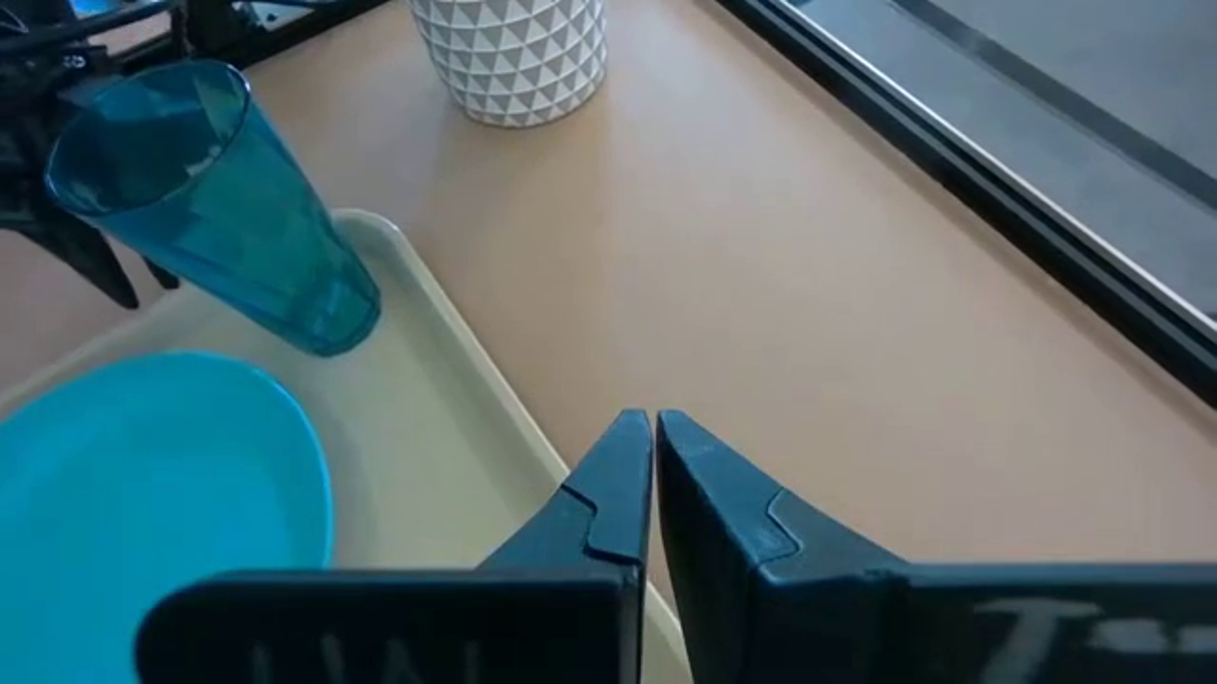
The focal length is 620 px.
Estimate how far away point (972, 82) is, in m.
1.697
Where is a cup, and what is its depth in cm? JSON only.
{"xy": [225, 240], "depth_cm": 27.7}
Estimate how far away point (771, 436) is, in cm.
33.8
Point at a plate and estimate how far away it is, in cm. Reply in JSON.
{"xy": [166, 475], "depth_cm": 36.4}
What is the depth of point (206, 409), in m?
0.376
